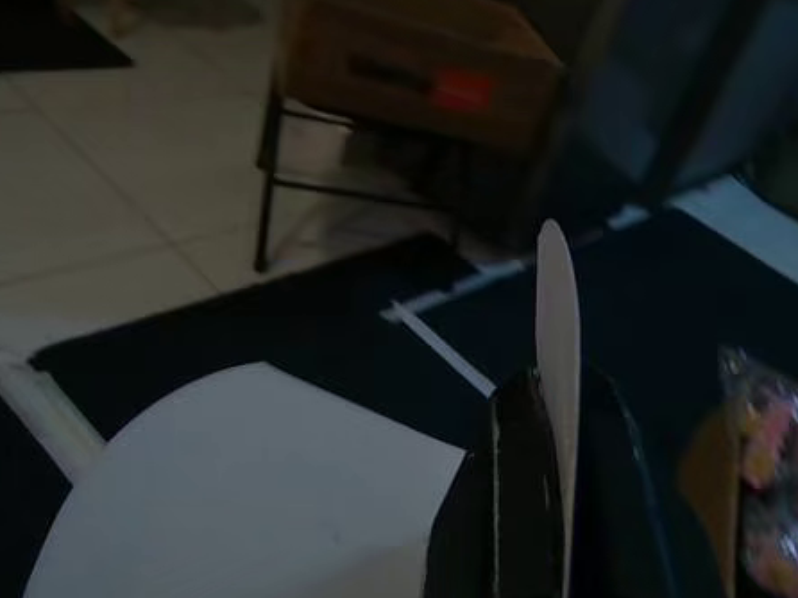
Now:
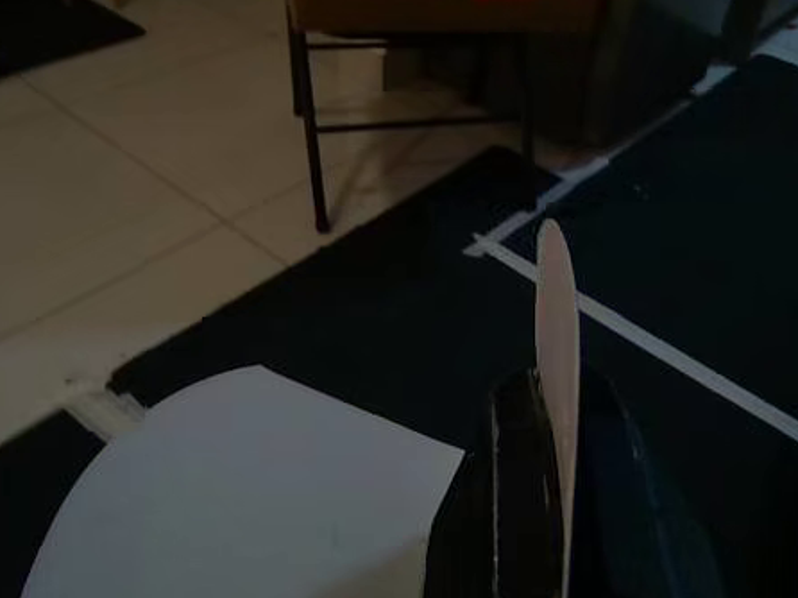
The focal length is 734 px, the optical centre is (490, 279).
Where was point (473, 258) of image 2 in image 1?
[388, 322]
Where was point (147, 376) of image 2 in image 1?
[69, 361]
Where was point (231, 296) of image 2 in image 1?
[162, 308]
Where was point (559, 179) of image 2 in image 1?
[476, 271]
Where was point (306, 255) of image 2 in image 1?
[239, 288]
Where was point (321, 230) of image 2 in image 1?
[257, 269]
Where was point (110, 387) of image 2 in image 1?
[30, 363]
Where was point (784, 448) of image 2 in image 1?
hidden
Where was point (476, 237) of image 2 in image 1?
[395, 304]
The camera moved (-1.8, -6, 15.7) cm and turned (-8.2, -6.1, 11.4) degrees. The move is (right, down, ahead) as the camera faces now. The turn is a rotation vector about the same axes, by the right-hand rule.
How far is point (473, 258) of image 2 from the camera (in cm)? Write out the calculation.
Same point in image 1: (388, 322)
Lens distortion: small
Corrected for the turn = (388, 322) rotated by (8.2, 6.1, -11.4) degrees = (466, 229)
Shift in y = 229 - 258 = -29 px
Pixels from centre = 229 - 279 = -50 px
Depth = (focal length × move down - pixels from centre × move ahead) / shift = (734 × (-6) - (-50) × 15.7) / (-29) = (-4404 - (-785)) / (-29) = -3619 / (-29) = 124.8 cm
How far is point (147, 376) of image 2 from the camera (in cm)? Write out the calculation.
Same point in image 1: (69, 361)
Lens distortion: small
Corrected for the turn = (69, 361) rotated by (8.2, 6.1, -11.4) degrees = (184, 324)
Shift in y = 324 - 376 = -52 px
Pixels from centre = 324 - 279 = 45 px
Depth = (focal length × move down - pixels from centre × move ahead) / shift = (734 × (-6) - 45 × 15.7) / (-52) = (-4404 - 706.5) / (-52) = -5110.5 / (-52) = 98.3 cm
